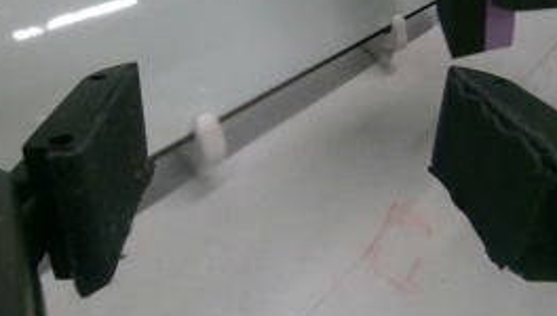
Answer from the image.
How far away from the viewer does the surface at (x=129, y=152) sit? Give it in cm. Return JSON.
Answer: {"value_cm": 9.9}
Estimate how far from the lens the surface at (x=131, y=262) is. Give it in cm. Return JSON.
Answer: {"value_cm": 18.4}
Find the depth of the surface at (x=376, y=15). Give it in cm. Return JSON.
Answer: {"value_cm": 28.5}
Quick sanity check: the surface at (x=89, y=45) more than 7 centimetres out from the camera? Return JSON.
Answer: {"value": true}
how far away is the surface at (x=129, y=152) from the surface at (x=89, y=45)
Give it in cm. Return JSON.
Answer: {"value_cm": 7.7}
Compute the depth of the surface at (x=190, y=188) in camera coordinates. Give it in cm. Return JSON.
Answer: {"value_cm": 21.2}
